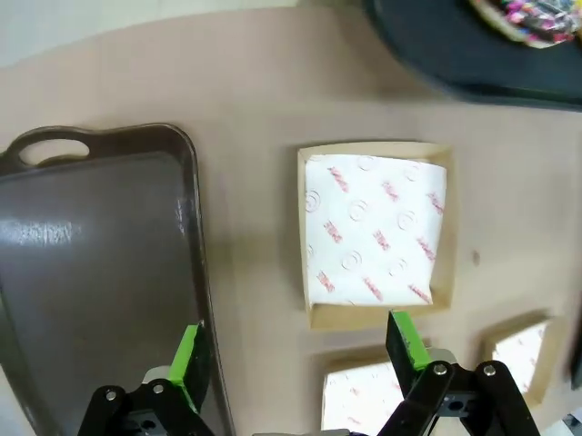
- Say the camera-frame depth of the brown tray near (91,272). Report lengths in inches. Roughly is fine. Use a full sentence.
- The depth of the brown tray near (91,272) is 10 inches.
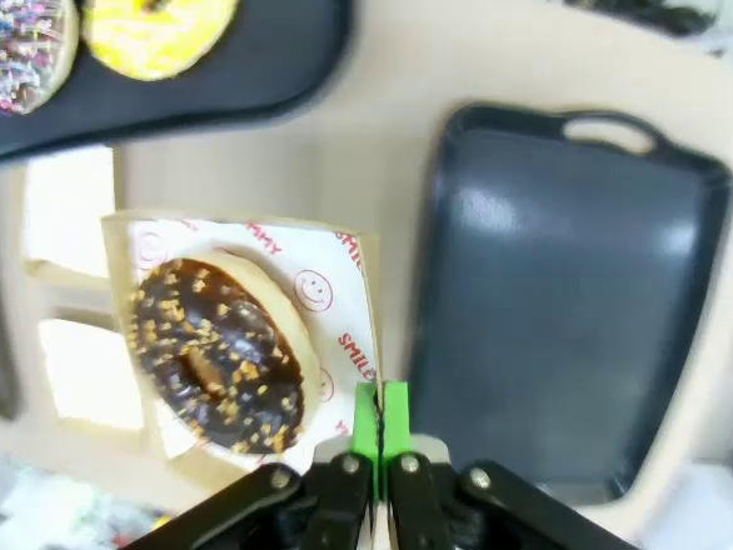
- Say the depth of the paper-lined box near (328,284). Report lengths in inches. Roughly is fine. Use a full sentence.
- The depth of the paper-lined box near (328,284) is 6 inches.
